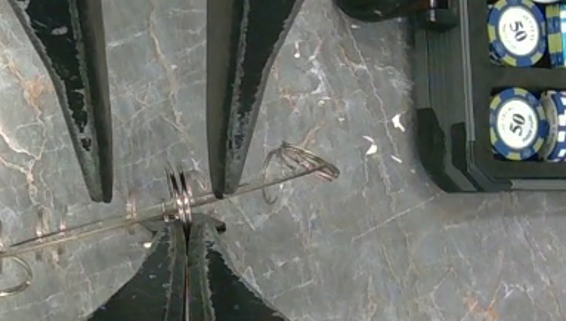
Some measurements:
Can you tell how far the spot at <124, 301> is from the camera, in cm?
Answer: 9.5
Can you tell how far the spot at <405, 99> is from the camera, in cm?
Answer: 40.6
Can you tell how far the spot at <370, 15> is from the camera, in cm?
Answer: 37.5
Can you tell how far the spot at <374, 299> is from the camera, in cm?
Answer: 38.5
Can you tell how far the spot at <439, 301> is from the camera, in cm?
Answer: 40.3
